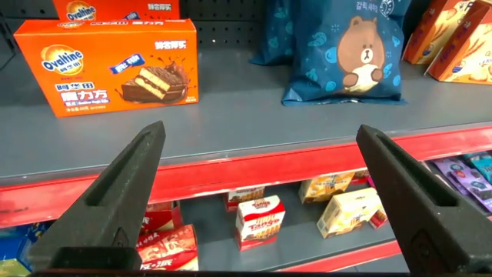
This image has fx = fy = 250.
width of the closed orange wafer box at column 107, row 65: 11.1 centimetres
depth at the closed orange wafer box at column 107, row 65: 29.5 centimetres
